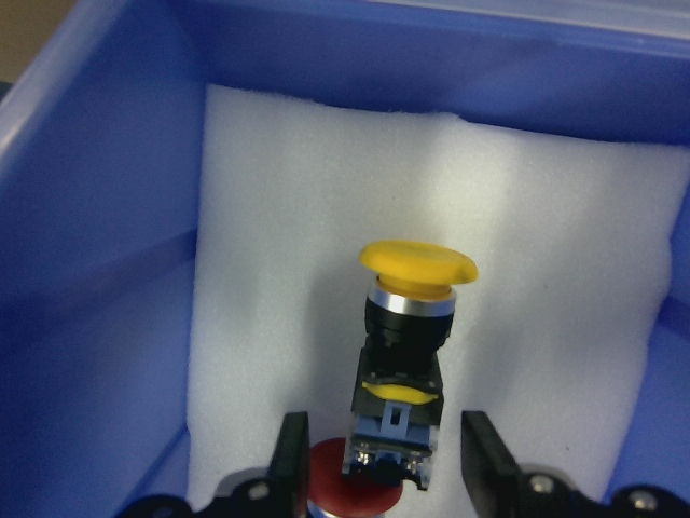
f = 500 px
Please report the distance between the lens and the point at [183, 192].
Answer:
Approximately 175 mm.
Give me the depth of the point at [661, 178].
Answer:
That's 175 mm.
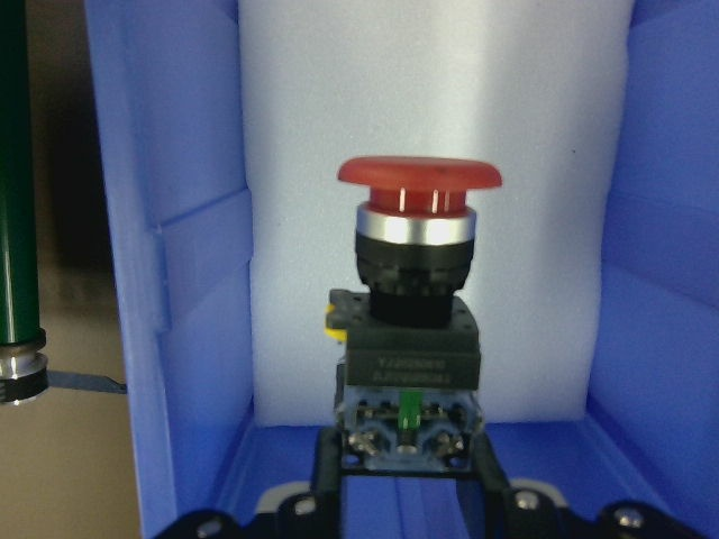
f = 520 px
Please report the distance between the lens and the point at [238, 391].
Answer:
Approximately 242 mm.
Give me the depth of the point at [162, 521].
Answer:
That's 165 mm.
